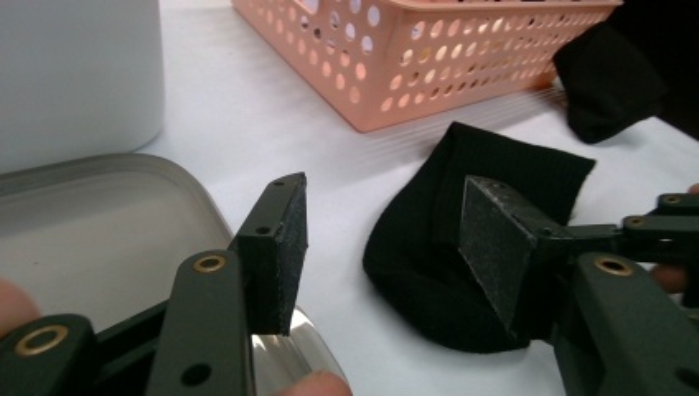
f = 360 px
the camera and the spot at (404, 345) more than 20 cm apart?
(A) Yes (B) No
B
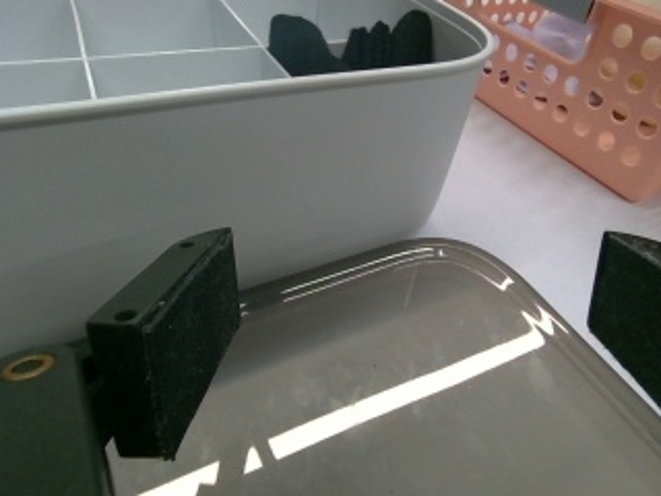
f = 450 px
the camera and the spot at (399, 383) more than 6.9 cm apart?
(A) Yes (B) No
A
